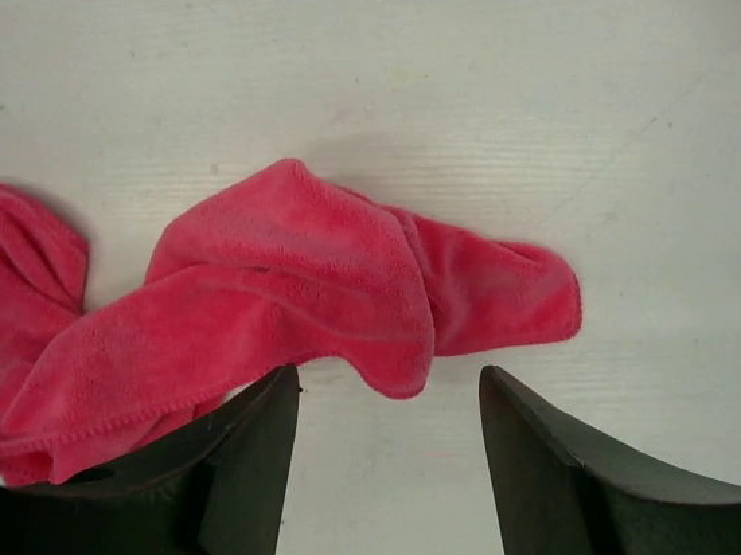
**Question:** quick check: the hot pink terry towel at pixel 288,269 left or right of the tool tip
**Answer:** I'm going with left.

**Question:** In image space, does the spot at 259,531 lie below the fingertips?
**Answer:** Yes.

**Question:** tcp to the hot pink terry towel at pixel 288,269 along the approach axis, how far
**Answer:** 6.7 cm more.

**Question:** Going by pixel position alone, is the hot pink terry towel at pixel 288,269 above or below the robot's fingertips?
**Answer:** In the image, the hot pink terry towel at pixel 288,269 is above the robot's fingertips.

